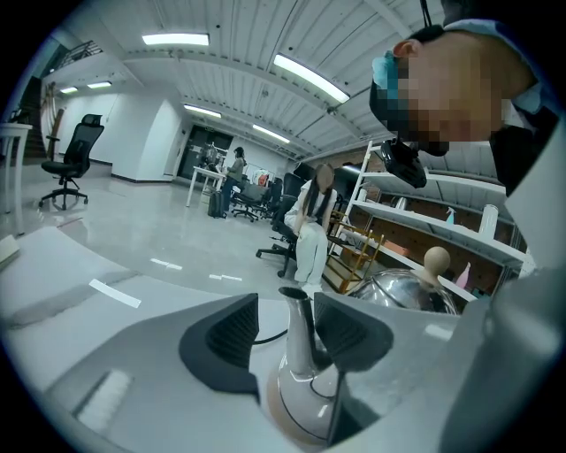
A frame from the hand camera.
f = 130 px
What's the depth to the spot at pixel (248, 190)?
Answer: 296.1 centimeters
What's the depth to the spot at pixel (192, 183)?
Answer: 203.6 centimeters
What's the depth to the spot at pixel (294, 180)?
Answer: 149.7 centimeters
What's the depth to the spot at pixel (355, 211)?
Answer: 229.6 centimeters
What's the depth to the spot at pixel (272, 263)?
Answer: 140.1 centimeters
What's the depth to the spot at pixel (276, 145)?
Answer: 423.7 centimeters
